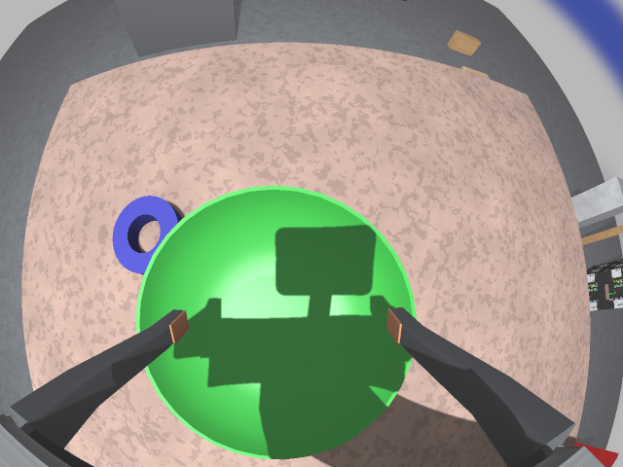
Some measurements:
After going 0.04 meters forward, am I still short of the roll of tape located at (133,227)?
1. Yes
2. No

1

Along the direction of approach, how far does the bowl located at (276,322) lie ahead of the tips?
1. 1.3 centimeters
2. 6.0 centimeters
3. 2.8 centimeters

2

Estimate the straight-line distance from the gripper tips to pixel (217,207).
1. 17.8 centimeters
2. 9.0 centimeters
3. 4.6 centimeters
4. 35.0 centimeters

2

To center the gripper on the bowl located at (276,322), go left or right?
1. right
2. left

2

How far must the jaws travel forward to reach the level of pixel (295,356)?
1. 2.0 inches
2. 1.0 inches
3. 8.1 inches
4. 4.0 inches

1

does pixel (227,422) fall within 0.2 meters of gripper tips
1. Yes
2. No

1

